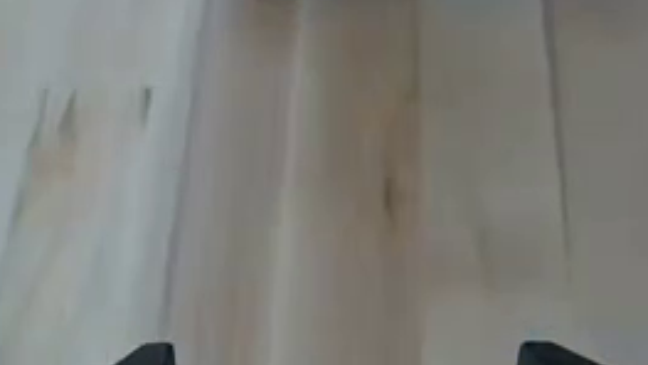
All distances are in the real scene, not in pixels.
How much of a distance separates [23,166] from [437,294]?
142mm

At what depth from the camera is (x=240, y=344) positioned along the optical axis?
0.23 meters

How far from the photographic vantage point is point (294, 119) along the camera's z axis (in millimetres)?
271

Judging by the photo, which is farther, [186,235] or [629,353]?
[186,235]

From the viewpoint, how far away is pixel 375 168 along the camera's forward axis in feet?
0.86

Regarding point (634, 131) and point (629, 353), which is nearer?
point (629, 353)

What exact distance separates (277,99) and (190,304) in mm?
79

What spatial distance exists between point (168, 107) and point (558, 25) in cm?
14.0

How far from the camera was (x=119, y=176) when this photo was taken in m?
0.26

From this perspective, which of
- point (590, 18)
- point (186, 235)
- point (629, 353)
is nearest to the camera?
point (629, 353)

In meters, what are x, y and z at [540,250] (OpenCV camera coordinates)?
(0.065, 0.021, 0.245)

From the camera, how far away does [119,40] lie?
0.29 metres

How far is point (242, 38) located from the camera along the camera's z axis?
291 mm

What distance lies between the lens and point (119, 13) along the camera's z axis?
29.7 centimetres

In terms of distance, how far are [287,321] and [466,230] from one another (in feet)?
0.20

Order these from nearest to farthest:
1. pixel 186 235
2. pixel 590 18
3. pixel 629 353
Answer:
1. pixel 629 353
2. pixel 186 235
3. pixel 590 18

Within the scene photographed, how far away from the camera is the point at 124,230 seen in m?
0.25

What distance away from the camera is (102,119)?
27.2 centimetres

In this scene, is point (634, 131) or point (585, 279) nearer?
point (585, 279)

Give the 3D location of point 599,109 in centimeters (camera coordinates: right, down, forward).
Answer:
(9.0, -2.3, 27.2)

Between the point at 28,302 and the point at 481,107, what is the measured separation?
16.0cm

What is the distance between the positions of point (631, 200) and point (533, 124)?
0.04 metres

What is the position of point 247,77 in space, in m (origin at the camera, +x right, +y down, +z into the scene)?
(-0.027, -0.036, 0.281)
